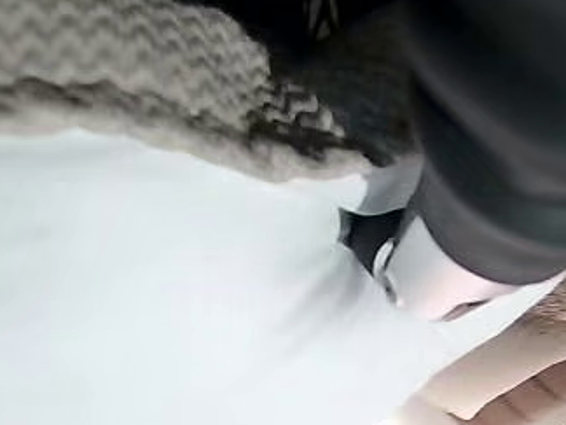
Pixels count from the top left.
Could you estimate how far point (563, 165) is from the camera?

0.099 m

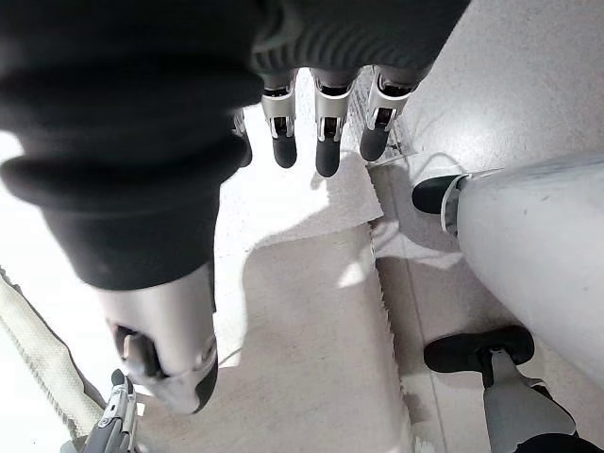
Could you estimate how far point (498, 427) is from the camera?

0.381 m

